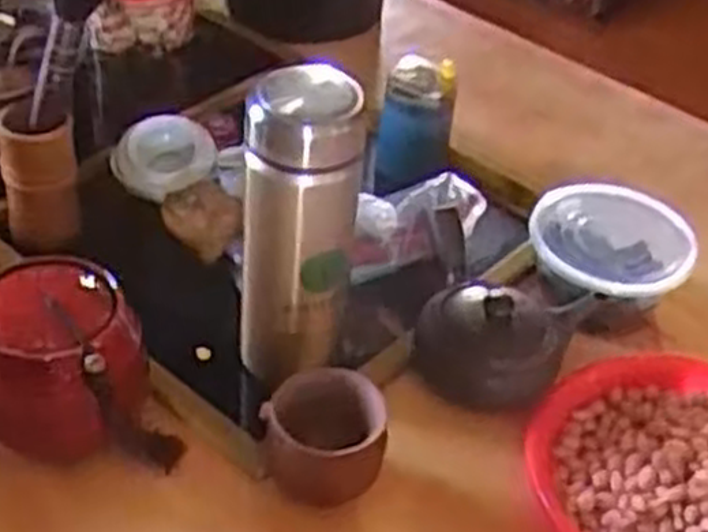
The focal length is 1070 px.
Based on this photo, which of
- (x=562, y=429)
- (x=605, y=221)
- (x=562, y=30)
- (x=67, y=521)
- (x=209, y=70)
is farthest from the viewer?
(x=562, y=30)

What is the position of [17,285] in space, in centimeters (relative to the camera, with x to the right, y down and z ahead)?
(-19.3, 1.1, 60.4)

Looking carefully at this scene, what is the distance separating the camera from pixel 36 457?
627mm

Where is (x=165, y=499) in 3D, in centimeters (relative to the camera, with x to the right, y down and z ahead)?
(-11.2, 13.9, 62.2)

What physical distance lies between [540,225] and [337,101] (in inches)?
8.98

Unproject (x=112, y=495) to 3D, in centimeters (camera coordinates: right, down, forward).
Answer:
(-14.3, 13.6, 61.9)

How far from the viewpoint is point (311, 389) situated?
589 mm

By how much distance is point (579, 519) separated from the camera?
618 mm

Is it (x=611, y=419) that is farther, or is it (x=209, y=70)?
(x=209, y=70)

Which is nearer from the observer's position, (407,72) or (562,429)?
(562,429)

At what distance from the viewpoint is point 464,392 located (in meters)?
0.67

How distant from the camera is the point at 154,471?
629 millimetres

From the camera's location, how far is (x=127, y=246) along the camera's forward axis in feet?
2.73

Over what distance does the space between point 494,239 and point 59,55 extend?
338 millimetres

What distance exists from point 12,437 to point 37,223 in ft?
0.63

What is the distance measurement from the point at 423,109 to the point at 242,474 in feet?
1.07

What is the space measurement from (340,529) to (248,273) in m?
0.17

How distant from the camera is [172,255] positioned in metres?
0.82

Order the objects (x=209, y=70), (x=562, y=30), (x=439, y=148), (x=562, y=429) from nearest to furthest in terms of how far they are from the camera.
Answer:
(x=562, y=429) → (x=439, y=148) → (x=209, y=70) → (x=562, y=30)

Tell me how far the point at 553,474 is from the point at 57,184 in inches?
14.85

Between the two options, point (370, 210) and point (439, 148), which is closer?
point (370, 210)

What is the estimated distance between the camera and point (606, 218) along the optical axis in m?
0.75

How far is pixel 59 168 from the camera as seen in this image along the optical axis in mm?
714
